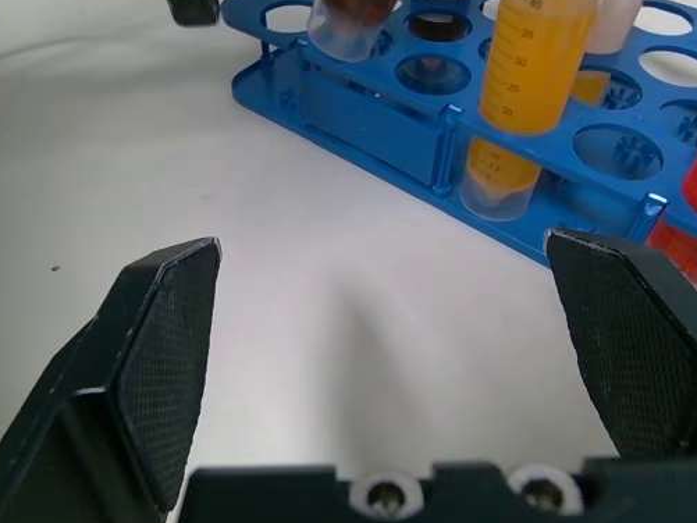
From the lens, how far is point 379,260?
0.204 meters

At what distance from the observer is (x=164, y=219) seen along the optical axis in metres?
0.213

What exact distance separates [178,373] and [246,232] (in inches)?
5.26

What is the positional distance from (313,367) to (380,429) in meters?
0.028

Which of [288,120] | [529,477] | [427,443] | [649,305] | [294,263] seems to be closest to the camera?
[529,477]

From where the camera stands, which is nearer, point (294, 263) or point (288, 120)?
point (294, 263)

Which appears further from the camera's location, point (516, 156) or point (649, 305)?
point (516, 156)

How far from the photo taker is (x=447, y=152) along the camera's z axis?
0.674ft

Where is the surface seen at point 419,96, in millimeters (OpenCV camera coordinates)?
(25, -59, 196)

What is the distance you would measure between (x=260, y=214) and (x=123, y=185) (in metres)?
0.060

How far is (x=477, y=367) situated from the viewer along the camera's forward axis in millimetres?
177

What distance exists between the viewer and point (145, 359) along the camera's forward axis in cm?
6.8

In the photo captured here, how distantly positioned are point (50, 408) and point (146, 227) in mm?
161

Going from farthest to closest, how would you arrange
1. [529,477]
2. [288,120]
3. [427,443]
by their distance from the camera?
[288,120] → [427,443] → [529,477]

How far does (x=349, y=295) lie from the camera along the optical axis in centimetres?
19.3

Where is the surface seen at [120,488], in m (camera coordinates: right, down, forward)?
(-0.028, 0.028, 0.067)

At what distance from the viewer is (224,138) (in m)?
0.244

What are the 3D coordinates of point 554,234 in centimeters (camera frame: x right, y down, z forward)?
(3.7, -0.5, 10.0)

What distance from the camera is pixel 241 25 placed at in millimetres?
226

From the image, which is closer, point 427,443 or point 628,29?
point 427,443

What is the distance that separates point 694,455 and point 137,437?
0.219 feet

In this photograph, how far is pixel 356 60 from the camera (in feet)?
0.675

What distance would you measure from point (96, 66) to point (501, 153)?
0.209 metres
